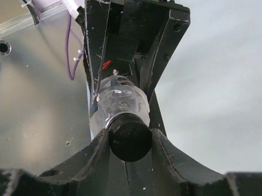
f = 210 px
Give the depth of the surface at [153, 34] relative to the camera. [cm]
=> 22.4
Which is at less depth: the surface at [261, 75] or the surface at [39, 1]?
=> surface at [261, 75]
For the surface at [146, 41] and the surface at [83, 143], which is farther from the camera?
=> surface at [83, 143]
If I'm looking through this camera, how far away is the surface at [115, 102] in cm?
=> 17.9
